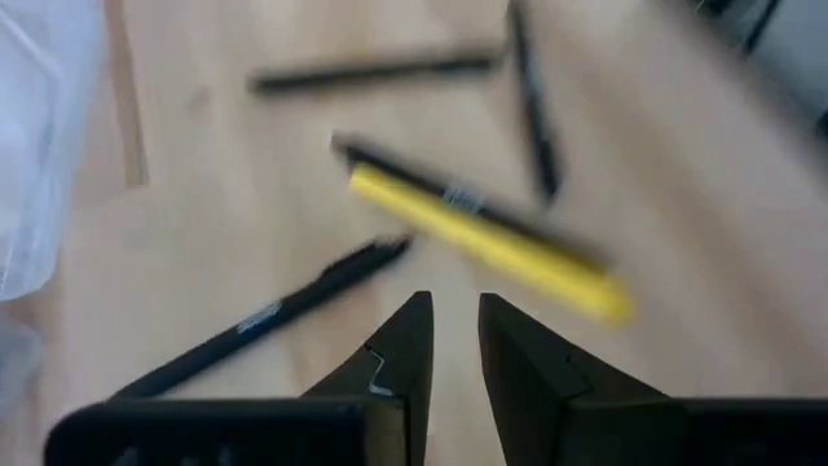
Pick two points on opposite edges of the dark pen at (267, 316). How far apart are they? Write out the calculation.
Physical span ~ 13.2 cm
Edge pixels: (126, 396), (408, 238)
Apparent span = sqrt((408 - 126)**2 + (396 - 238)**2) = 323 px
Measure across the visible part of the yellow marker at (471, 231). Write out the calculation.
Physical span ~ 14.1 cm
Edge pixels: (352, 172), (630, 311)
Apparent span = sqrt((630 - 352)**2 + (311 - 172)**2) = 311 px
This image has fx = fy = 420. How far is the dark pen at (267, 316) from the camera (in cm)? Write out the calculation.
Depth = focal length * physical span / apparent span = 420 * 13.2 / 323 = 17.2 cm
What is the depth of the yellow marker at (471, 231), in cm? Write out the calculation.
Depth = focal length * physical span / apparent span = 420 * 14.1 / 311 = 19.0 cm
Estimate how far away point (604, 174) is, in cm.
20.8
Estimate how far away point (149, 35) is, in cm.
24.9
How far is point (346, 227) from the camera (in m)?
0.20
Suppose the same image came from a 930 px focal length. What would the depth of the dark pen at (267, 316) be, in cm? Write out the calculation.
Depth = focal length * physical span / apparent span = 930 * 13.2 / 323 = 38.0 cm
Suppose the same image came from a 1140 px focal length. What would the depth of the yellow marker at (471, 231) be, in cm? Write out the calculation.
Depth = focal length * physical span / apparent span = 1140 * 14.1 / 311 = 51.7 cm
